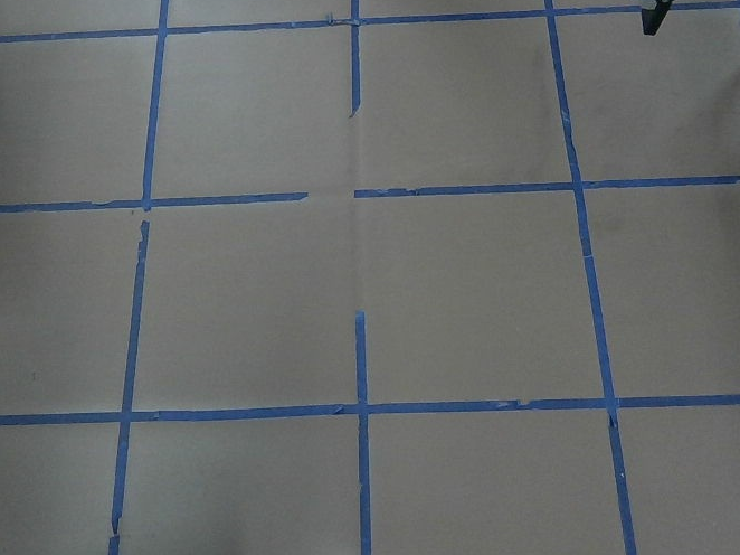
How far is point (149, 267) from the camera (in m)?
0.863
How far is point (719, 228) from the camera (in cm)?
84.4
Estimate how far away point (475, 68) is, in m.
0.943
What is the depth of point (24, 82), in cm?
97.5
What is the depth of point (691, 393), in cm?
77.4
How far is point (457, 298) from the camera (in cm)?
82.9
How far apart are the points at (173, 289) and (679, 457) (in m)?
0.537
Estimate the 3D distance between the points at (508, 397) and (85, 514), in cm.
42.9
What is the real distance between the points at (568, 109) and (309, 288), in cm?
36.9
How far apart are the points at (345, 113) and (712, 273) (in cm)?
44.1
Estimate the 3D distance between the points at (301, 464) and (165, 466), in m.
0.134
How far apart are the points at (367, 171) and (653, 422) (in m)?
0.396
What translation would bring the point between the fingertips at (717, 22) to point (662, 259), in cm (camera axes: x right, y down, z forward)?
8.3, 18.2, 29.3
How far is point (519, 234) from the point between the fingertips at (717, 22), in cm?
36.2
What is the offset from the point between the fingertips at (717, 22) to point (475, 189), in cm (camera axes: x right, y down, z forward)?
-10.8, 10.7, 33.7
